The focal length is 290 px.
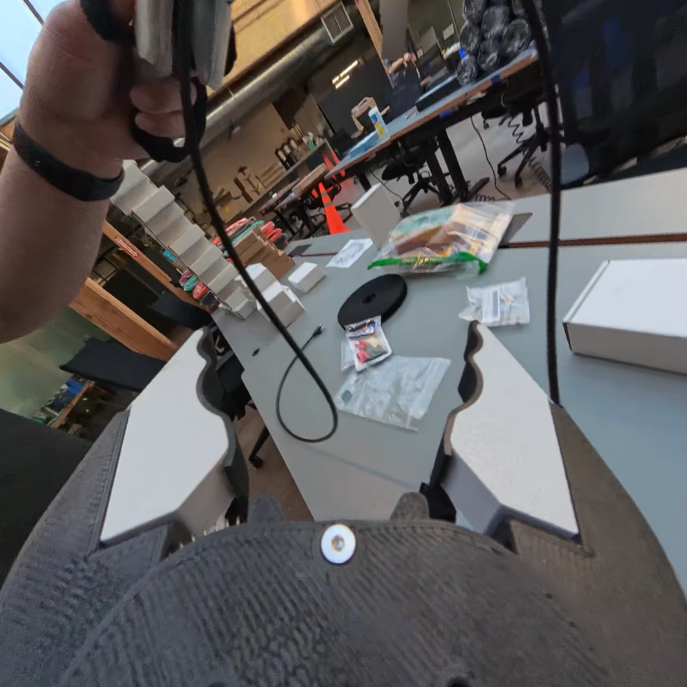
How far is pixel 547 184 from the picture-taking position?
1648mm

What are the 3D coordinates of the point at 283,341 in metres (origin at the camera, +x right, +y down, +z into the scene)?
(-0.186, -0.006, 0.894)

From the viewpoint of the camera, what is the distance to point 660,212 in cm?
41.5

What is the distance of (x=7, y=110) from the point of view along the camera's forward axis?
4133mm

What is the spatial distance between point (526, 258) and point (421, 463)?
1.335 feet

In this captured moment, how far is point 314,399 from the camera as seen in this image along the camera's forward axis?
596 millimetres

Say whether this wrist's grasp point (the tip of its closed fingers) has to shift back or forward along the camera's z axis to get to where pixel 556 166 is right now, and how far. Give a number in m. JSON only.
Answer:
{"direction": "forward", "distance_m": 0.086}

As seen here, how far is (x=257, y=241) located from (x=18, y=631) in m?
1.516

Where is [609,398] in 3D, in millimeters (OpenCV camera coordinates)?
(276, 57, 299)

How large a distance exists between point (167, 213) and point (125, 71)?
46.68 inches

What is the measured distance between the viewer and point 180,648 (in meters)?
0.040

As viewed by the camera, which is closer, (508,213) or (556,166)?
(556,166)

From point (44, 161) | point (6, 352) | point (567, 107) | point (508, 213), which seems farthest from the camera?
point (6, 352)

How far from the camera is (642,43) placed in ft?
2.453

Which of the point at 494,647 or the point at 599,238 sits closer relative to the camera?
the point at 494,647

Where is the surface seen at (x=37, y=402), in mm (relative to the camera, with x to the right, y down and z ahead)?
(-2983, 571, 2812)

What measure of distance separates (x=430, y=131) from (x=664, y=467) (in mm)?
2316

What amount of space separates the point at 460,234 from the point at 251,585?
66.5 centimetres

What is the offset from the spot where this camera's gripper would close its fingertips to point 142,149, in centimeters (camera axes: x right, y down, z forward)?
(-15.9, -14.2, 7.7)

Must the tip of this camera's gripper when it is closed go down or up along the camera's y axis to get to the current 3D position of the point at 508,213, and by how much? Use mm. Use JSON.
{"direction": "up", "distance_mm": 264}

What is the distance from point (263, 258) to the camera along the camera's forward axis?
4.816 feet

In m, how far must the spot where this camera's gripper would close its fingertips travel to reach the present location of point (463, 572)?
0.120

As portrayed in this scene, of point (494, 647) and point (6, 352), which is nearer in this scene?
point (494, 647)

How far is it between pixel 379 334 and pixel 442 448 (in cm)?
53.9

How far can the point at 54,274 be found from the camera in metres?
0.285

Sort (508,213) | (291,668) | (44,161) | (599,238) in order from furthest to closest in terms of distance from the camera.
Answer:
(508,213), (599,238), (44,161), (291,668)

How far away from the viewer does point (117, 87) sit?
0.199 meters
